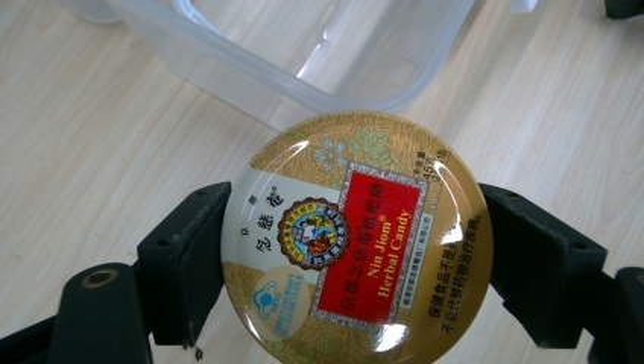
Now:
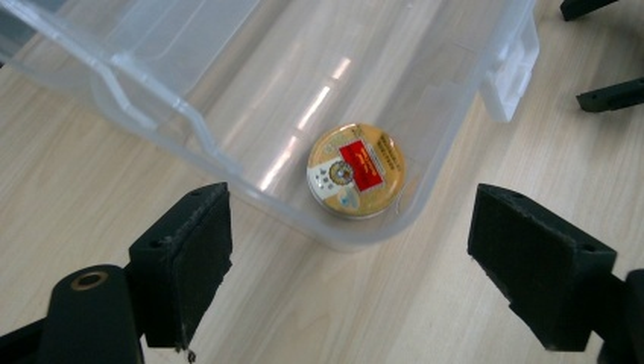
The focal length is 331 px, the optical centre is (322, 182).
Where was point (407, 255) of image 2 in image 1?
hidden
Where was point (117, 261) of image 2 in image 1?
[92, 166]
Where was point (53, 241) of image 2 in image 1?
[20, 144]
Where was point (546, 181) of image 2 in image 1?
[559, 93]
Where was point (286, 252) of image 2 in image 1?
hidden
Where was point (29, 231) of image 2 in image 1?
out of view
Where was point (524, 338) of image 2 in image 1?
hidden
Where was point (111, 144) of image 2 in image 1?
[79, 40]
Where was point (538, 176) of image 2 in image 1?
[551, 88]
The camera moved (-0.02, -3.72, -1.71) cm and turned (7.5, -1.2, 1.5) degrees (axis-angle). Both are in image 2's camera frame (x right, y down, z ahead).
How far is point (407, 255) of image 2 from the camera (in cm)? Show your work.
Match in image 1: hidden, so can't triangulate
Depth ~ 24.2 cm
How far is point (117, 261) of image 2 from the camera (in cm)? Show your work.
Match in image 1: (92, 166)
Lens distortion: small
Without the rotation = (92, 166) rotated by (-7.5, 1.2, -1.5) degrees = (102, 215)
Parallax in y = 215 - 261 = -46 px
Pixels from centre = 215 - 182 = 33 px
Depth = (focal length * move down - pixels from centre * move ahead) / parallax = (331 * (-3.72) - 33 * (-1.71)) / (-46) = (-1231.32 - (-56.43)) / (-46) = -1174.89 / (-46) = 25.5 cm
